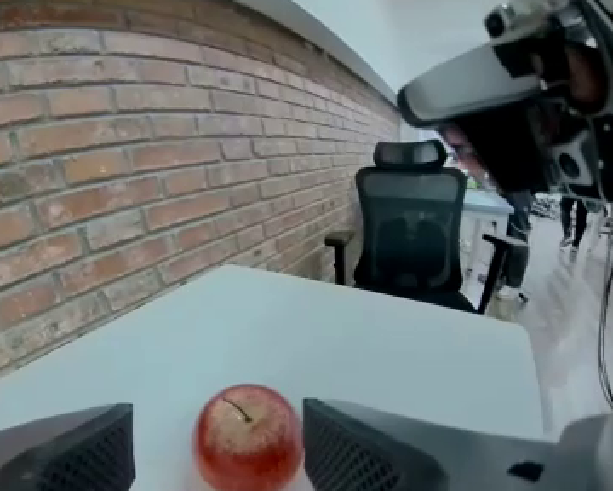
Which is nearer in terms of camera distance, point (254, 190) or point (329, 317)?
point (329, 317)

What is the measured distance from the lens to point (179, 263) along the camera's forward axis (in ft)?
1.586

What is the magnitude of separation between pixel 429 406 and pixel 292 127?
0.841 meters

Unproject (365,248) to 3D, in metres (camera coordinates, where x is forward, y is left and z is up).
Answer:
(1.269, -0.279, -0.010)

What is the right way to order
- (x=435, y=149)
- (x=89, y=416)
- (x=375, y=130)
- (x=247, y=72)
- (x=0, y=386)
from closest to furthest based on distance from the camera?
(x=89, y=416) < (x=0, y=386) < (x=247, y=72) < (x=435, y=149) < (x=375, y=130)

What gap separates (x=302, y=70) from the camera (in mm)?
898

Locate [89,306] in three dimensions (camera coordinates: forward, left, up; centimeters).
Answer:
(31.3, 35.3, -9.2)

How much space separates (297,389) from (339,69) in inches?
55.91

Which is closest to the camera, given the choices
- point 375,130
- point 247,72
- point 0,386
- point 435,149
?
point 0,386

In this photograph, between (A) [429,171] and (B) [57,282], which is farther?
(A) [429,171]

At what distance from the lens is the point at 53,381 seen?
19.7 cm

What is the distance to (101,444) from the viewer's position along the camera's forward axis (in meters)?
0.042

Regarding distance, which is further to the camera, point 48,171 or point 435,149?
point 435,149

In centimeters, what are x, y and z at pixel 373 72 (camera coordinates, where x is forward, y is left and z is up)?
(132.5, -39.8, 91.5)

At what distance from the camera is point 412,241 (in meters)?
1.224

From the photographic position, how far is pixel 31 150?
229 millimetres

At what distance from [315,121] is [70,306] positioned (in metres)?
1.006

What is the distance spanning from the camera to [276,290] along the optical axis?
0.463 meters

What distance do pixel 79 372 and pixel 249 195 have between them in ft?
1.842

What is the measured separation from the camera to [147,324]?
345 millimetres

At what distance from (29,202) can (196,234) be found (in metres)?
0.330

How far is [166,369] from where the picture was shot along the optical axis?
258 millimetres

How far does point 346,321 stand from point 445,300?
0.871 m
